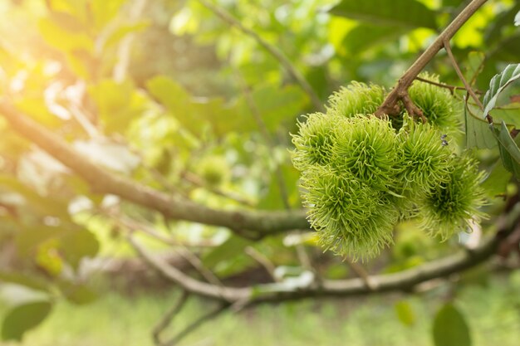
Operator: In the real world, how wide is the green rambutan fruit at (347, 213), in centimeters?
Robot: That'd be about 4.5 centimeters.
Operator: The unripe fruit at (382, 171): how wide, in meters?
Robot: That'd be about 0.113 meters.
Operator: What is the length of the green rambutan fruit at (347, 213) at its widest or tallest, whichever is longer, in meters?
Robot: 0.066 meters.
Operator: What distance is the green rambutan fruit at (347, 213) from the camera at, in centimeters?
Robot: I'd estimate 48.8 centimeters.
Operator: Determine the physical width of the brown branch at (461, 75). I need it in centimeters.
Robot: I'd put it at 0.3 centimeters.
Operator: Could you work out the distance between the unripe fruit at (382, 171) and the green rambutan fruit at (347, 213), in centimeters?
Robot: The distance is about 3.3 centimeters.
